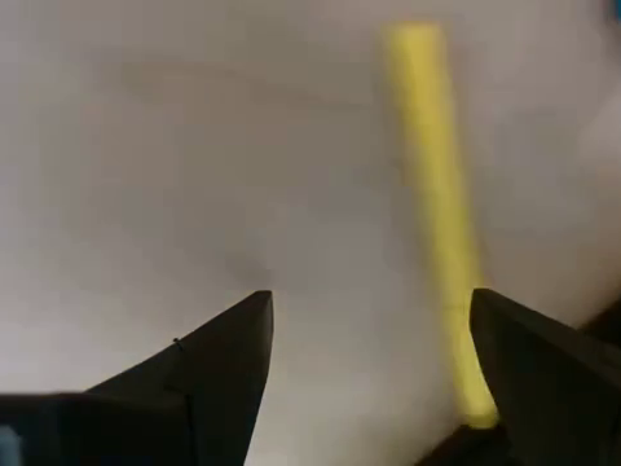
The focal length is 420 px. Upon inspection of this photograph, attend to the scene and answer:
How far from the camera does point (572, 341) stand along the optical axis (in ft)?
0.234

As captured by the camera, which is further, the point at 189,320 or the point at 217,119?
the point at 189,320

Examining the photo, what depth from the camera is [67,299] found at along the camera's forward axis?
106 mm

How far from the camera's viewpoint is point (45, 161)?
3.48 inches

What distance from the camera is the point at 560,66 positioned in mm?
96

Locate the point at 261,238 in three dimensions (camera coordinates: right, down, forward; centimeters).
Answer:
(-1.2, 0.1, 10.7)

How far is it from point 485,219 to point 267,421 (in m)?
0.099

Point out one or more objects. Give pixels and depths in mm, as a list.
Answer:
- yellow stick (440, 221): 113 mm

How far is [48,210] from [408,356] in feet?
0.367

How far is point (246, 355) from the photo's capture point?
3.25 inches

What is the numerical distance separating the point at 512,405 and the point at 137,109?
97 mm

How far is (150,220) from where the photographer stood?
3.89 inches

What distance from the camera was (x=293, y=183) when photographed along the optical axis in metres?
0.100

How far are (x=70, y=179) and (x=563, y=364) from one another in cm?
10.2

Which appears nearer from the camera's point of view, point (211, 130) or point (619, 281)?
point (211, 130)

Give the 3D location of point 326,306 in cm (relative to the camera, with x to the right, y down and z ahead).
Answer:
(0.5, 2.1, 12.2)

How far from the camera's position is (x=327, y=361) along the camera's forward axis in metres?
0.134

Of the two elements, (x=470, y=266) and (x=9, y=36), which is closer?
(x=9, y=36)
